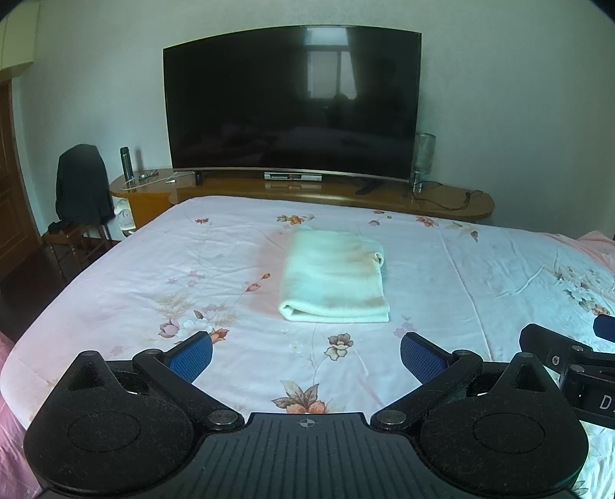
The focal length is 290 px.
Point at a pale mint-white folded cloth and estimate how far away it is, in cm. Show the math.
Location: (333, 278)
Endpoints: (282, 273), (382, 279)
Size in the image = √((382 − 282)² + (279 − 273)²) = 100 px
Physical size ≈ 17.6 cm
Distance = focal length × physical size / size in the image = 290 × 17.6 / 100 = 51.0 cm
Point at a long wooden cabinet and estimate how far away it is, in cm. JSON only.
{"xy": [442, 199], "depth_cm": 118.6}
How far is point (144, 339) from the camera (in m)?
0.39
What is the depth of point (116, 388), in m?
0.06
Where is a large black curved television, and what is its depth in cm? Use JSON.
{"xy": [292, 111], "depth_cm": 111.9}
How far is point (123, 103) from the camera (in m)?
1.42
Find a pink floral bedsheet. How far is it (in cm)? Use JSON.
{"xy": [154, 276], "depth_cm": 52.9}
